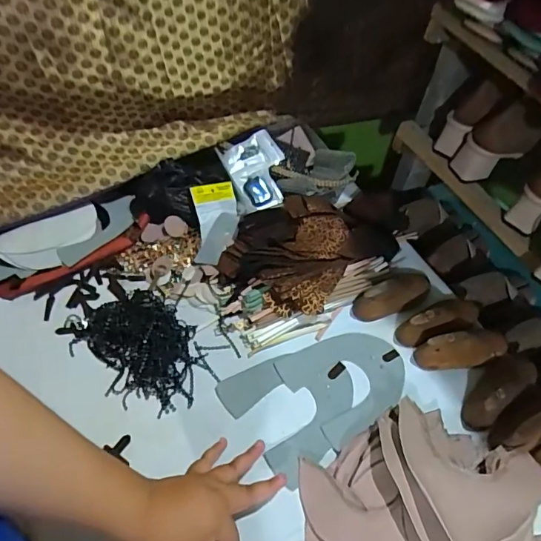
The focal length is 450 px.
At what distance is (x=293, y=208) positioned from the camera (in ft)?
2.364

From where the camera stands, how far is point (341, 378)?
2.086ft

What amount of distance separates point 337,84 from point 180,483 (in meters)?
0.804

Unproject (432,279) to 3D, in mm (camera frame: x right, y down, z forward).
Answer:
(269, 14, 765)

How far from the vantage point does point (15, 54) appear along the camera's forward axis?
60.7 centimetres

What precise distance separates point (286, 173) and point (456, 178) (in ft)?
0.924

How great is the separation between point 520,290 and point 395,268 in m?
0.349

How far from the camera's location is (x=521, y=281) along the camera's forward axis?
91.2cm

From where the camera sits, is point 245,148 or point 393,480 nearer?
point 393,480

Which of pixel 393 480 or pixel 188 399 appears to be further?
pixel 188 399

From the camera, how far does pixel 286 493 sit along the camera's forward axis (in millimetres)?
539

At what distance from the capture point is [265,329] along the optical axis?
65.3cm

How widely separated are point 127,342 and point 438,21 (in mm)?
636

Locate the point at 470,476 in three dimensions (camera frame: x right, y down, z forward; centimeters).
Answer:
(21.7, 22.4, 50.9)

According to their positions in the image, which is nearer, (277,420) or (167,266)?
(277,420)

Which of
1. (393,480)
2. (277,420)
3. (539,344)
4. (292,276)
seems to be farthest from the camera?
(539,344)

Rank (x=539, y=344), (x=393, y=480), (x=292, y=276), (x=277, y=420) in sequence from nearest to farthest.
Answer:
(x=393, y=480) < (x=277, y=420) < (x=292, y=276) < (x=539, y=344)

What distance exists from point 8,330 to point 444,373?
2.060ft

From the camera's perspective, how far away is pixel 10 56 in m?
0.608

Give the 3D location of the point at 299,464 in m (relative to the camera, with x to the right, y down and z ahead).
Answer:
(0.035, 0.237, 0.562)

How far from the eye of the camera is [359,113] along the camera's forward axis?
100.6cm

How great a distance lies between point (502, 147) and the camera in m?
0.693

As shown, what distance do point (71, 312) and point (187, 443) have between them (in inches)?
10.25
